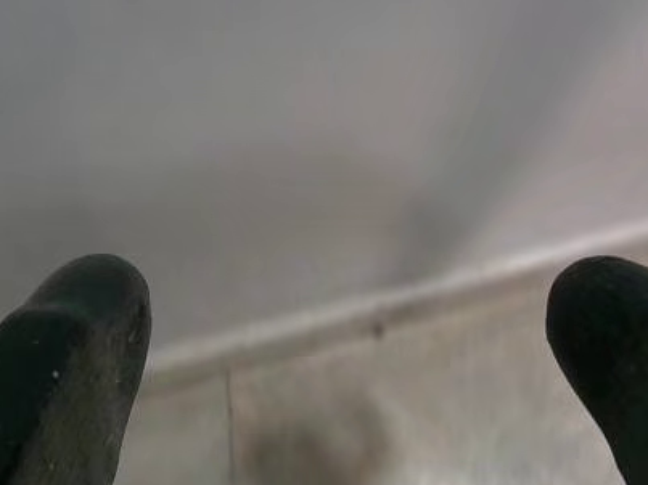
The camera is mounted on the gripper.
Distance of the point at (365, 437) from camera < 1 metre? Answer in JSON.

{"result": true}

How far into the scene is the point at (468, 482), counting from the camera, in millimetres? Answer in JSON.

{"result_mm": 707}

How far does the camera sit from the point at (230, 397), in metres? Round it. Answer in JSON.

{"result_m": 0.71}

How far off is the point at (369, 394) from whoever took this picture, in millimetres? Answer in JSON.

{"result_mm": 732}

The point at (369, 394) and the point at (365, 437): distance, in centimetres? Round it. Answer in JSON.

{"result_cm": 5}

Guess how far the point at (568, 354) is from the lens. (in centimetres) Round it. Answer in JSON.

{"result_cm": 10}

